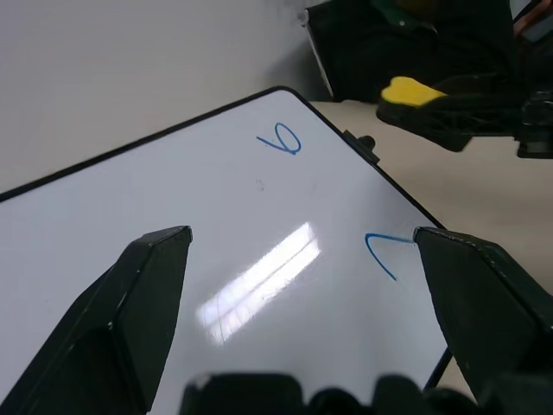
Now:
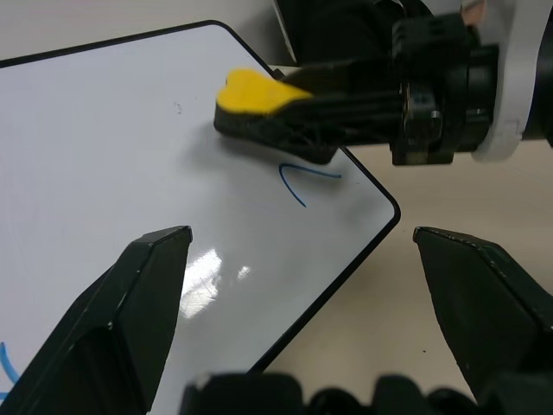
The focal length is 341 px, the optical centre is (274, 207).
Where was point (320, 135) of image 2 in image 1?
moved
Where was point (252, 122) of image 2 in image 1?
moved
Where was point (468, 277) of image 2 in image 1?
on the gripper
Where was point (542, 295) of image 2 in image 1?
on the gripper
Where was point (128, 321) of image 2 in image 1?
on the gripper
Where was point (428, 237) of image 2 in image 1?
on the gripper
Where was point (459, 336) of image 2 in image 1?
on the gripper
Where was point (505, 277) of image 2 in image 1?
on the gripper
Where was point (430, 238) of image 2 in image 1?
on the gripper
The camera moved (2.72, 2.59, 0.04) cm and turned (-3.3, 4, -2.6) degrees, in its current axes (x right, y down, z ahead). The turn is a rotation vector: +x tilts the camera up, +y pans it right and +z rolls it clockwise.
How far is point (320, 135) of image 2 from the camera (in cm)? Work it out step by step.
Match in image 1: it moved, so can't triangulate
Depth by eye ≈ 15.7 cm
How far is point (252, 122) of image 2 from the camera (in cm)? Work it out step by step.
Match in image 1: it moved, so can't triangulate
Depth by eye ≈ 16.3 cm
